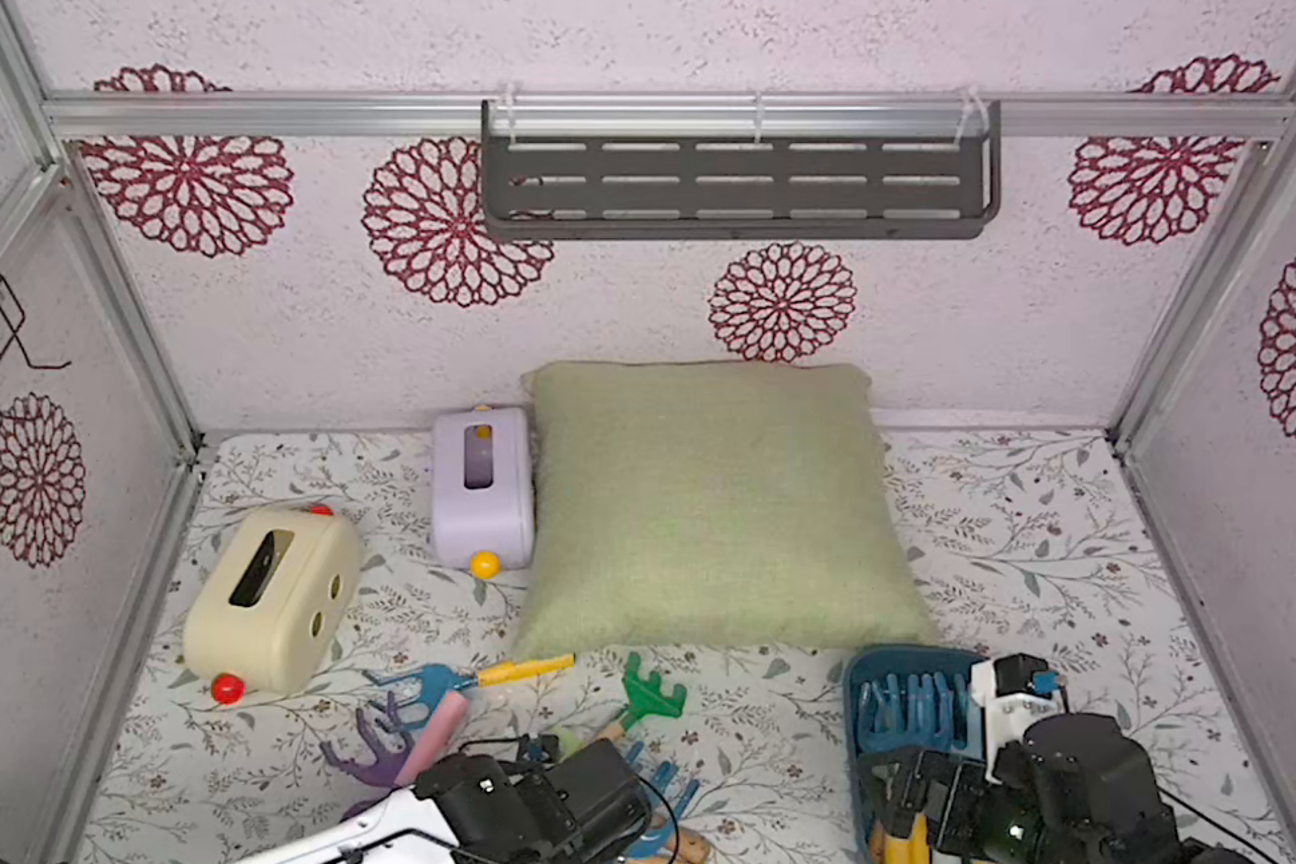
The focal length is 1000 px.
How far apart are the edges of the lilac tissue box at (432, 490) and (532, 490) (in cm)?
10.8
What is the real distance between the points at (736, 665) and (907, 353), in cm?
45.6
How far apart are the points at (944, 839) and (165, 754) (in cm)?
72.4
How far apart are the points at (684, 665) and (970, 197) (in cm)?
53.7
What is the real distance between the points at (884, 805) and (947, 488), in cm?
57.3
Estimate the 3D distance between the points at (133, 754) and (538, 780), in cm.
53.8
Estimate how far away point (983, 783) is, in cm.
69.1
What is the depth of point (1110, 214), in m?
1.070
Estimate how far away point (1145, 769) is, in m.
0.576
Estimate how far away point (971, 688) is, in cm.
73.3
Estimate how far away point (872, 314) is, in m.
1.171
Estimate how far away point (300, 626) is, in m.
0.953
